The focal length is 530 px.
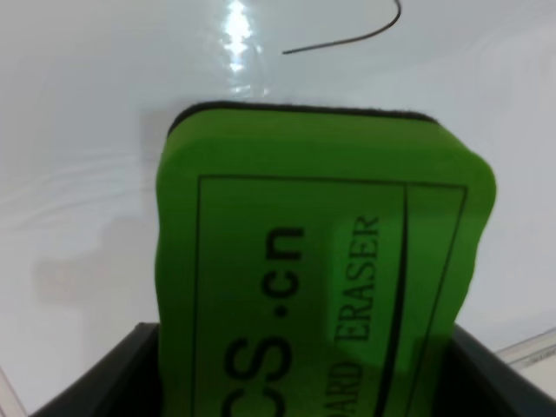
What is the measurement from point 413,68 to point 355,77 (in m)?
0.030

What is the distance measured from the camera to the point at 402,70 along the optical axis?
264mm

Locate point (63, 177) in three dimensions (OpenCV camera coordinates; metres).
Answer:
(-0.105, -0.014, 0.262)

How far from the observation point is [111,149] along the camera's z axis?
0.260 meters

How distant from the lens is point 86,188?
26.4 centimetres

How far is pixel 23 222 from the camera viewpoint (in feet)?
0.873

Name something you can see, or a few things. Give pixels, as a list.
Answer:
- eraser (321,261)

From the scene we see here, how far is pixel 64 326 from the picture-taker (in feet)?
0.928

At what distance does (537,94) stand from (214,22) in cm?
16.8

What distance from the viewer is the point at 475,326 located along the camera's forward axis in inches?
12.28

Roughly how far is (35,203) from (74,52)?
77 millimetres

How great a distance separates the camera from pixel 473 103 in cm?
27.3

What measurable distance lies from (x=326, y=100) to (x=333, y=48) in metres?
0.025

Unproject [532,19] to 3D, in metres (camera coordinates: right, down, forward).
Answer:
(0.126, -0.092, 0.265)

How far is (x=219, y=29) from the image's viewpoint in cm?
25.0
